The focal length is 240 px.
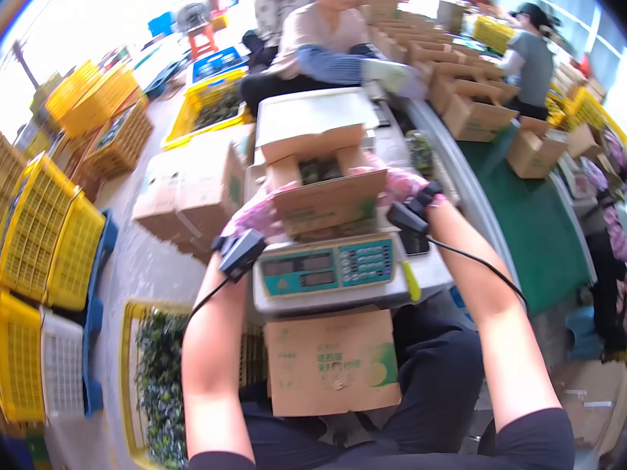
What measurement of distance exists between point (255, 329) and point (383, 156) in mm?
681

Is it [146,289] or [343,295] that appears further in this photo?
[146,289]

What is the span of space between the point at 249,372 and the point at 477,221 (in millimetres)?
773

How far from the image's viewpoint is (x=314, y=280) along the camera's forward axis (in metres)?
0.513

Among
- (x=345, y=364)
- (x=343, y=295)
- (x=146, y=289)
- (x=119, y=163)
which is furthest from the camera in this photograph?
(x=119, y=163)

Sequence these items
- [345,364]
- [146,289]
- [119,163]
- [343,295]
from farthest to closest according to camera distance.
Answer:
1. [119,163]
2. [146,289]
3. [343,295]
4. [345,364]

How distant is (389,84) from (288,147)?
47.9cm

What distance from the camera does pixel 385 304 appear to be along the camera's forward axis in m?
0.654

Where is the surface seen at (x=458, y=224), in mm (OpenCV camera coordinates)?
(207, -16, 303)

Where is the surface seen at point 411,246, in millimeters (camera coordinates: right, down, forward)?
(233, 27, 545)

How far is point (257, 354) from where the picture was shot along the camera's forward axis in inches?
27.58

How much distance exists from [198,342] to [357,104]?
0.760 meters

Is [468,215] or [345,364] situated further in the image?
[468,215]

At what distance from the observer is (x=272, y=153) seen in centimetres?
40.7

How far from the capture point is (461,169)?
593 millimetres

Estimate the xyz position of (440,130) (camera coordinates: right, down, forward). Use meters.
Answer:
(0.416, -0.351, 0.666)

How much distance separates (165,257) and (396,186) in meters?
1.051

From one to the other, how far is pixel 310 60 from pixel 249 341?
0.905 meters

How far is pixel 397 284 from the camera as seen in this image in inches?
21.23

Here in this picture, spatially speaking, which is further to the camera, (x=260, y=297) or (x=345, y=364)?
(x=260, y=297)

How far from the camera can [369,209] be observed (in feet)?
1.505

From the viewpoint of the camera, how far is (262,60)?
1.467 meters

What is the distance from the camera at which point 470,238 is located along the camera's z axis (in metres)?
0.288
